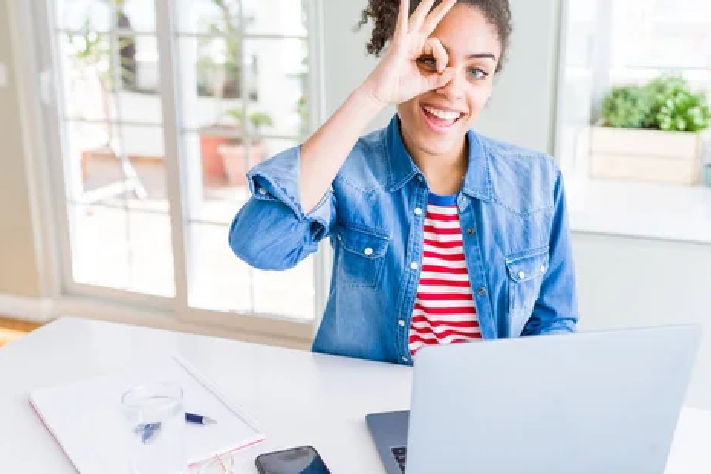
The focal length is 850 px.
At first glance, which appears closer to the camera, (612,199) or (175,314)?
(612,199)

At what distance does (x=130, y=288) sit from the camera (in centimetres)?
375

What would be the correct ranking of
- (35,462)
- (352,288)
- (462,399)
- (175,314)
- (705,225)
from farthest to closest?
(175,314) > (705,225) > (352,288) > (35,462) > (462,399)

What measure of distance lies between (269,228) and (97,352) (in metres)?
0.40

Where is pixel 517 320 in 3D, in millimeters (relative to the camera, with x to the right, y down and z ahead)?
(288, 148, 1493)

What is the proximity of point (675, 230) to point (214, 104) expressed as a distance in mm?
2190

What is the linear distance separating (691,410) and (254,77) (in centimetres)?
264

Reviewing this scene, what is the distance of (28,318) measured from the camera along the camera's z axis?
12.3 feet

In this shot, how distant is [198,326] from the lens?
3.49 m

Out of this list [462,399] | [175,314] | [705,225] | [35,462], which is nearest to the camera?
[462,399]

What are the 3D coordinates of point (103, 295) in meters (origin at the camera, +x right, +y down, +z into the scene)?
(-1.10, 0.26, 3.73)

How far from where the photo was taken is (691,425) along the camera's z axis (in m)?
1.22

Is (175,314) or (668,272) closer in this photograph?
(668,272)

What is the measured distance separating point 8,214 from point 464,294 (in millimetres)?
2759

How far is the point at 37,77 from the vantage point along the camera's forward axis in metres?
3.48

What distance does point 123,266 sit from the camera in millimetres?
3823

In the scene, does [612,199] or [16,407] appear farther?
[612,199]

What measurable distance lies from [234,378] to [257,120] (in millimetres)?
2694

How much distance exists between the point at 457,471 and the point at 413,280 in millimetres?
515

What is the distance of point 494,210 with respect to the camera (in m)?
1.48

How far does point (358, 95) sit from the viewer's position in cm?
131

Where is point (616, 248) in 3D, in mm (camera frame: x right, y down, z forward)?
(725, 32, 2319)

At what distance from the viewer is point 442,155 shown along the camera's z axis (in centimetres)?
152
